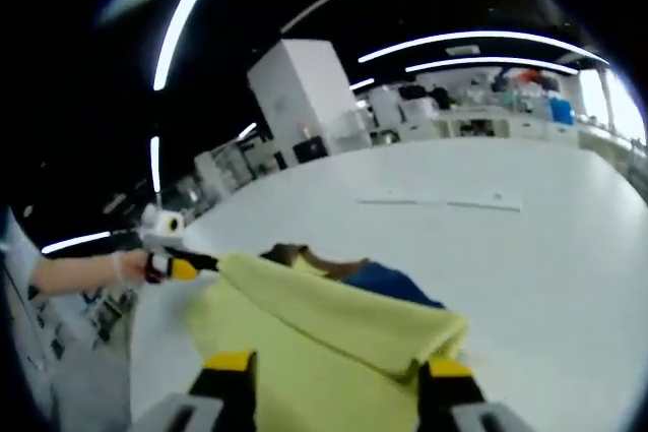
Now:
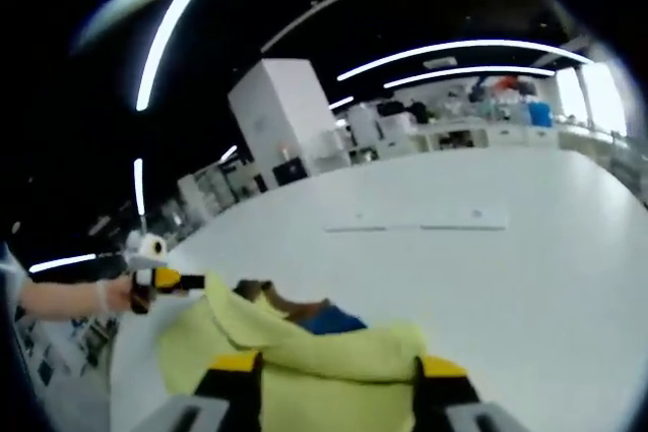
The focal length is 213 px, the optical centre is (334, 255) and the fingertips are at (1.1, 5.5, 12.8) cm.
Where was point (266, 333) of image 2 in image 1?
[301, 298]
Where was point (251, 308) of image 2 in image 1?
[286, 273]
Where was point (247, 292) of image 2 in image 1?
[283, 255]
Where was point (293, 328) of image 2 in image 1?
[333, 288]
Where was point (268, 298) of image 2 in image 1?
[306, 259]
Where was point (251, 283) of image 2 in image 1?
[287, 246]
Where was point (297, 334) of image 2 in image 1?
[335, 297]
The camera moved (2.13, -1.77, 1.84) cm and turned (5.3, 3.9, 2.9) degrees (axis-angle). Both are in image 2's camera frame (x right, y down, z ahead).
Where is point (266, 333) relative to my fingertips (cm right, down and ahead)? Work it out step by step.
Match in image 1: (301, 298)
Lens distortion: too large to triangulate
Depth by eye ≈ 19.0 cm
Right of the camera ≈ -6.6 cm
Down from the camera ≈ 7.7 cm
From the fingertips = (right, down, depth) − fingertips = (-6.6, 7.7, 19.0) − (1.1, 5.5, 12.8) = (-7.7, 2.2, 6.2) cm
Between the fingers? no
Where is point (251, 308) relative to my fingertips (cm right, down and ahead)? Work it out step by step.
Match in image 1: (286, 273)
Lens distortion: too large to triangulate
Depth by eye ≈ 22.3 cm
Right of the camera ≈ -9.4 cm
Down from the camera ≈ 6.0 cm
From the fingertips = (right, down, depth) − fingertips = (-9.4, 6.0, 22.3) − (1.1, 5.5, 12.8) = (-10.5, 0.5, 9.5) cm
Between the fingers? no
